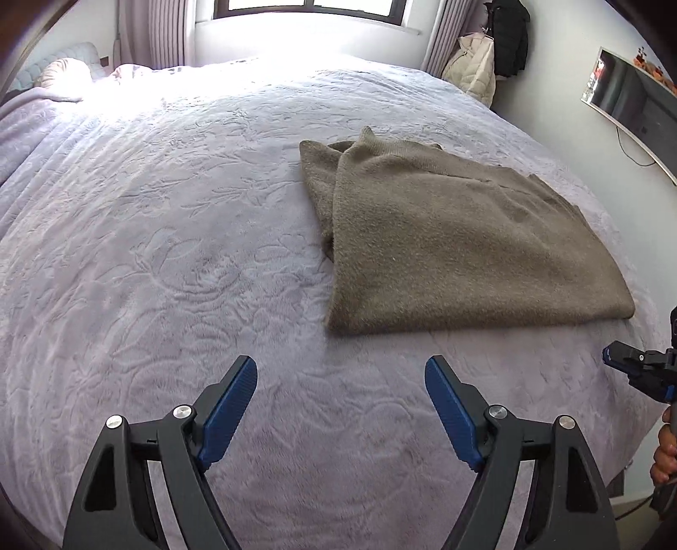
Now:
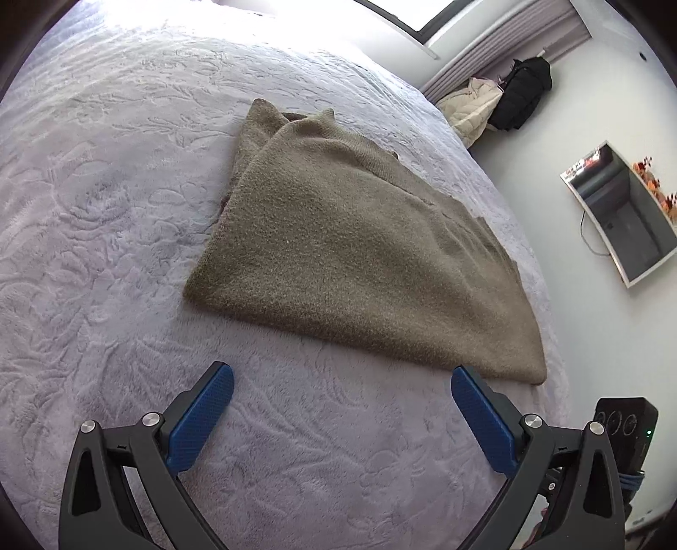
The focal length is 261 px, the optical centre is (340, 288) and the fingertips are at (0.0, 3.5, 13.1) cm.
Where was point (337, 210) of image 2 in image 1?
[420, 218]
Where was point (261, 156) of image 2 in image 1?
[339, 193]
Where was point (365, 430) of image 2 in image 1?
[498, 394]
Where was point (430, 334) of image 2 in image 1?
[527, 298]
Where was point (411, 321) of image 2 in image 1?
[510, 292]
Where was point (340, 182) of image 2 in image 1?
[410, 192]
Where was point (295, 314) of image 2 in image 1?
[422, 315]
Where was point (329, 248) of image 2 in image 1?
[427, 252]
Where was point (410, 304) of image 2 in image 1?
[504, 278]
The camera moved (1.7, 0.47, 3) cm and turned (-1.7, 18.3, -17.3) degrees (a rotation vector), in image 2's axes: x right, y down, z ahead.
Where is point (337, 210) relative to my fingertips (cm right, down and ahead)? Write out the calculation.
In image 1: (420, 218)
Lens distortion: small
Corrected for the turn = (420, 218) rotated by (1.7, -18.3, 17.3) degrees = (353, 227)
Shift in y = 227 - 210 = 17 px
Pixels from centre = 227 - 288 = -61 px
Depth = (focal length × move down - pixels from centre × move ahead) / shift = (261 × 0.47 - (-61) × 3) / 17 = (122.67 - (-183)) / 17 = 305.67 / 17 = 18.0 cm
Right of the camera = (x - centre x) × depth / focal length = (337 - 340) × 18.0 / 261 = -0.2 cm
Down from the camera = (y - centre y) × depth / focal length = (210 - 288) × 18.0 / 261 = -5.4 cm
From the fingertips = (right, down, depth) - fingertips = (-0.2, -5.4, 18.0) - (0.0, 3.5, 13.1) = (-0.2, -8.9, 4.9) cm
Is that point where the fingertips would close? no
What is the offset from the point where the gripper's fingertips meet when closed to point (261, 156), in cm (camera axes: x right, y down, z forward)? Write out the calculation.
In image 1: (339, 193)
Lens distortion: too large to triangulate
Estimated depth ≈ 16.2 cm
Right of the camera ≈ -5.6 cm
Down from the camera ≈ -9.4 cm
From the fingertips = (right, down, depth) - fingertips = (-5.6, -9.4, 16.2) - (0.0, 3.5, 13.1) = (-5.6, -12.9, 3.1) cm
Is that point where the fingertips would close? no
